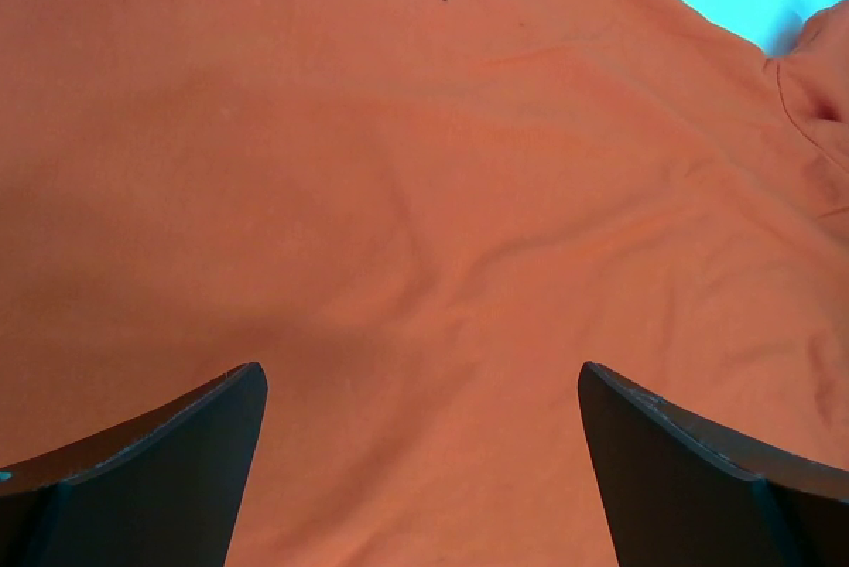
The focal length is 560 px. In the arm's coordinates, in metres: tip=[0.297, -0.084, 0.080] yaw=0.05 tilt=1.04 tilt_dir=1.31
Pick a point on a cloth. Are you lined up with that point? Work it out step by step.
Cloth: at (417, 190)
Spot straight below the gripper: (335, 371)
Offset right in the picture ≈ 0.035 m
Offset up in the picture ≈ 0.075 m
Picture right, in the arm's axes = (cos(yaw), sin(yaw)) = (cos(0.05), sin(0.05)) = (0.999, 0.050)
Picture up, in the arm's axes = (-sin(yaw), cos(yaw)) = (-0.050, 0.999)
Move = offset right × picture right + offset up × picture up = 0.035 × (0.999, 0.050) + 0.075 × (-0.050, 0.999) = (0.031, 0.077) m
Goal = tip + move = (0.297, -0.084) + (0.031, 0.077) = (0.328, -0.007) m
Distance to move = √(0.031² + 0.077²) = 0.083 m
Lined up (within 0.02 m)? 0.083 ≥ 0.02, so no
